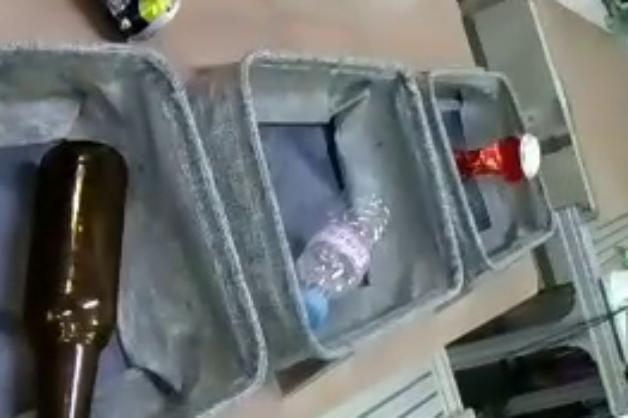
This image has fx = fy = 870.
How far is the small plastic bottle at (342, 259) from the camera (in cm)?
71.6
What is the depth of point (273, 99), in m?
0.71
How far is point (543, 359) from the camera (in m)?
2.72
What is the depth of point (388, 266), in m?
0.83
